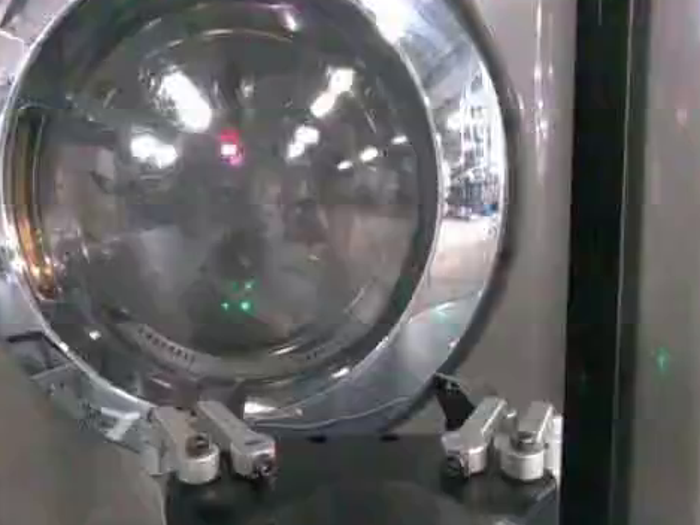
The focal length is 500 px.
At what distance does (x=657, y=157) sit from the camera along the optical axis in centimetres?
51.1

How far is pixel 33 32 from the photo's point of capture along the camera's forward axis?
1.527 feet

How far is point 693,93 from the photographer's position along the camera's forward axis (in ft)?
1.61

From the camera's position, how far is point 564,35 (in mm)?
531

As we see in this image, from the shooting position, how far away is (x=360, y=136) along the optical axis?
0.55 metres

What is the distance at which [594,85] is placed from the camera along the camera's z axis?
53.4 cm

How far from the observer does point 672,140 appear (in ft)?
1.65

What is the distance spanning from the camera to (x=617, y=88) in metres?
0.52

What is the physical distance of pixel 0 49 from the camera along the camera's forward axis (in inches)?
18.34

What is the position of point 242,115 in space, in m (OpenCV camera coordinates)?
(-0.118, -0.160, 0.537)
